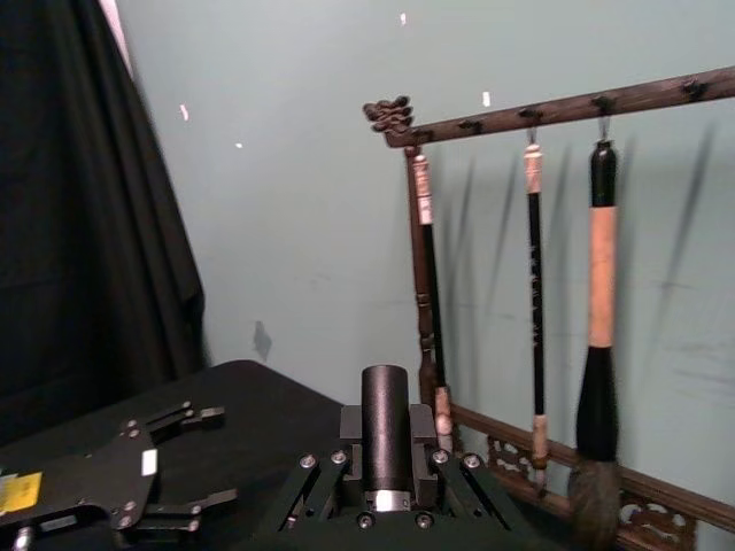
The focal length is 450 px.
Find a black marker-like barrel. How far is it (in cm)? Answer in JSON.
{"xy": [386, 421], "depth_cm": 14.8}
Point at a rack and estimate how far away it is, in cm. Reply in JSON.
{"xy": [662, 513], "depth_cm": 27.7}
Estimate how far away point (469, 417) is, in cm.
37.3
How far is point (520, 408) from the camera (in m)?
0.407
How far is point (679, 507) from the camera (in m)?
0.267
